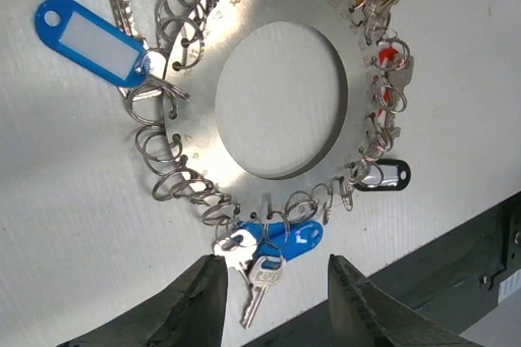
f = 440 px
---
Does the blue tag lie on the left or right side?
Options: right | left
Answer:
left
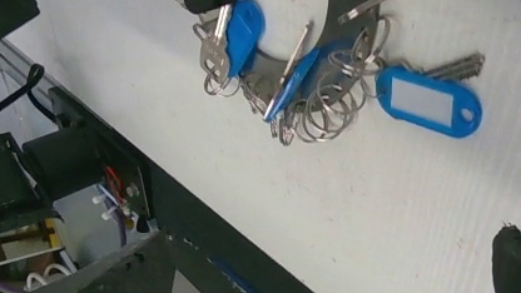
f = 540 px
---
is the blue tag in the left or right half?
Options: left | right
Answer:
right
